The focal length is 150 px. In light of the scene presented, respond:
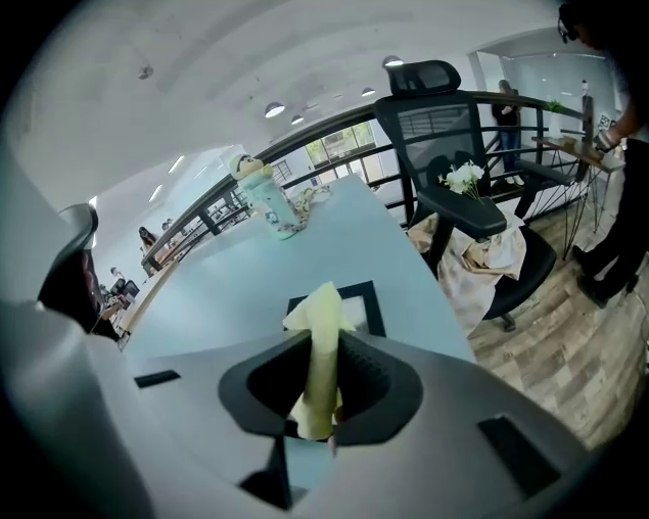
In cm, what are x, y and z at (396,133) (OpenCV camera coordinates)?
(28.0, -48.6, 45.2)

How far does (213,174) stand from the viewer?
13.071 ft

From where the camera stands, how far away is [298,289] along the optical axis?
232 millimetres

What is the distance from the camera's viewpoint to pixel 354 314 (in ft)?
0.527

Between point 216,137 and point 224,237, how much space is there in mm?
4200

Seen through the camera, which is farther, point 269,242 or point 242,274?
point 269,242

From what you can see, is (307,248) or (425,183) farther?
(425,183)

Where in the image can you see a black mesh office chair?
(437, 125)

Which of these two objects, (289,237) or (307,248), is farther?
(289,237)

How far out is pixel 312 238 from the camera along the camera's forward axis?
331mm

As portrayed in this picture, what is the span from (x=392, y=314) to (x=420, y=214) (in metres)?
0.591

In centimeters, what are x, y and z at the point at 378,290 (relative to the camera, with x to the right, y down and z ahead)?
(6.5, 3.8, 17.8)

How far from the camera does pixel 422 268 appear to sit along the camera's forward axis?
0.173 metres

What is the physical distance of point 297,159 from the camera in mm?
5598

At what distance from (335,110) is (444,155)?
6.429 meters

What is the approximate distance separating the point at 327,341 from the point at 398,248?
6.86 inches

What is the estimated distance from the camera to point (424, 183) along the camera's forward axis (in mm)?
501

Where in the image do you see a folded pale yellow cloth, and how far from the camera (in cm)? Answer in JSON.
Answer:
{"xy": [321, 324], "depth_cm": 9.9}

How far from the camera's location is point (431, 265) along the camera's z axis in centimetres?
48.2
